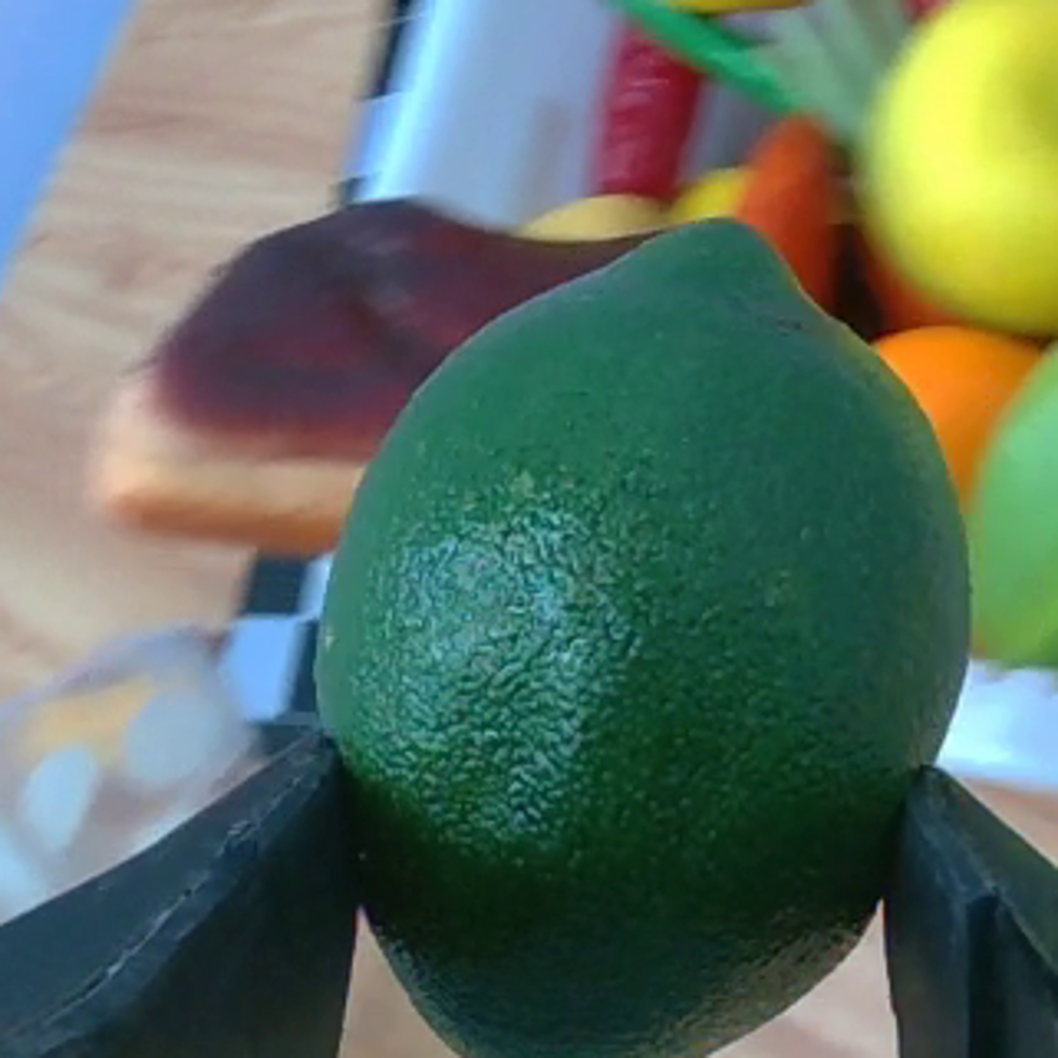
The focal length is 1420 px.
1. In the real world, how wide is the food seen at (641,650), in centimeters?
6.2 cm
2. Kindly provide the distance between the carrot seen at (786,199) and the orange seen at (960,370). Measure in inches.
2.6 in
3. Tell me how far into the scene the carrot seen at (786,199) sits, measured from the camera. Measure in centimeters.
33.7 cm
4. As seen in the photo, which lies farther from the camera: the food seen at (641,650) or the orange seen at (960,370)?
the orange
